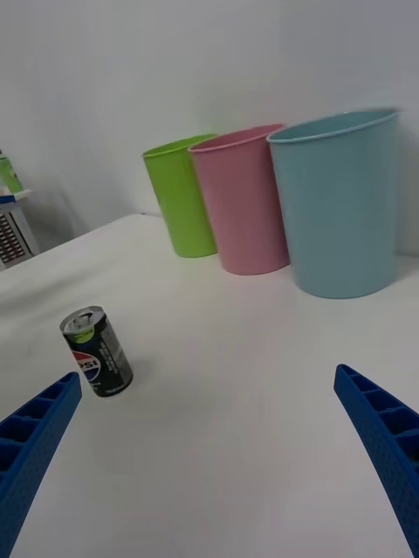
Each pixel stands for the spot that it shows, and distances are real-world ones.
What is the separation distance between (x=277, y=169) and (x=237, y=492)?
0.369 meters

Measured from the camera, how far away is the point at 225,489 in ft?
0.928

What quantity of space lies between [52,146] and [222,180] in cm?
129.2

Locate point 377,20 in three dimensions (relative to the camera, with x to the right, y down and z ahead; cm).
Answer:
(21.4, -32.6, 42.3)

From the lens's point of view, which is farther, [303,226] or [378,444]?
[303,226]

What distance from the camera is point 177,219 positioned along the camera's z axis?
2.272ft

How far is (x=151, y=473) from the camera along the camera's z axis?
312 mm

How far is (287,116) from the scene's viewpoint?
1.901 ft

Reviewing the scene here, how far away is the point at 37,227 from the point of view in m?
2.584

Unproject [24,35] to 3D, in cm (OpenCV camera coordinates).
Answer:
(-63.8, -86.6, 119.1)

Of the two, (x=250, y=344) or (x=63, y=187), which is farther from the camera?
(x=63, y=187)

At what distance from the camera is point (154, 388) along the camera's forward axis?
0.411 m

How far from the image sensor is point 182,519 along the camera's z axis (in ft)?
0.887

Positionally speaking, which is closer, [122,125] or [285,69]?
[285,69]

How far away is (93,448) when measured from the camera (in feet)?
1.158

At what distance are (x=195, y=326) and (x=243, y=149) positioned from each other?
264 mm

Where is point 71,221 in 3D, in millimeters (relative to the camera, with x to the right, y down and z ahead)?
(-730, -324, 1856)

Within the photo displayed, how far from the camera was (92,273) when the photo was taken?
79.8 cm

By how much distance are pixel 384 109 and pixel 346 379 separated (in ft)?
1.455

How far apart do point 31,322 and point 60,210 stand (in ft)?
4.615

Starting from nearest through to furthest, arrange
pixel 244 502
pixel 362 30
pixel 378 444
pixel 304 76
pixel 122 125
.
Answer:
pixel 378 444
pixel 244 502
pixel 362 30
pixel 304 76
pixel 122 125

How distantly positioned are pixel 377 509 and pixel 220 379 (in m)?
0.193

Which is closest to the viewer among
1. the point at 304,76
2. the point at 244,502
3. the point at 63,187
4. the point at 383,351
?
the point at 244,502
